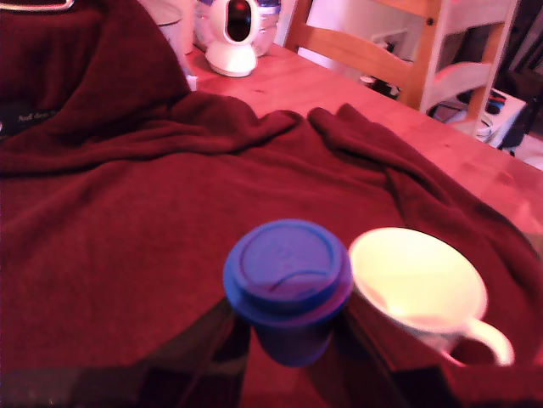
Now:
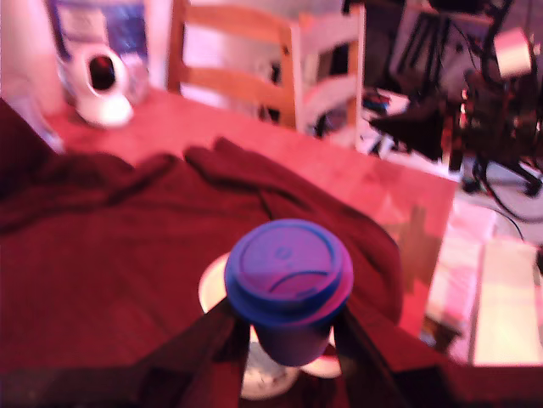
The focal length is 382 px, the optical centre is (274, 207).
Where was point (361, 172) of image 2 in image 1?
[495, 169]
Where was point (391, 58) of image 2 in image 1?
[514, 55]
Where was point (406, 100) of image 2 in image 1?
[524, 104]
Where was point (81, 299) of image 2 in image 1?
[205, 239]
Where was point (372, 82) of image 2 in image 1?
hidden
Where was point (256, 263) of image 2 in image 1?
moved
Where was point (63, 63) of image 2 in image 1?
[200, 5]
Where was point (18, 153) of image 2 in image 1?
[161, 83]
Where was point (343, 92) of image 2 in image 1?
[474, 79]
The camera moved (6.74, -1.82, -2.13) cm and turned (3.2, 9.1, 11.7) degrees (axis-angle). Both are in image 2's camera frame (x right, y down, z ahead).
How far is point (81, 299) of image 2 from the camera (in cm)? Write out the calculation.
In image 1: (205, 239)
Lens distortion: small
Without the rotation = (205, 239) rotated by (-3.2, -9.1, -11.7) degrees = (150, 283)
Shift in x = 150 - 81 = 69 px
Pixels from centre = 150 - 274 = -124 px
Depth = (focal length * move right - pixels from centre * move ahead) / shift = (382 * 6.74 - (-124) * (-2.13)) / 69 = (2574.68 - 264.12) / 69 = 2310.56 / 69 = 33.5 cm
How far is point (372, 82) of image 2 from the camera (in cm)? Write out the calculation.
In image 1: hidden, so can't triangulate
Depth by eye ≈ 254.4 cm
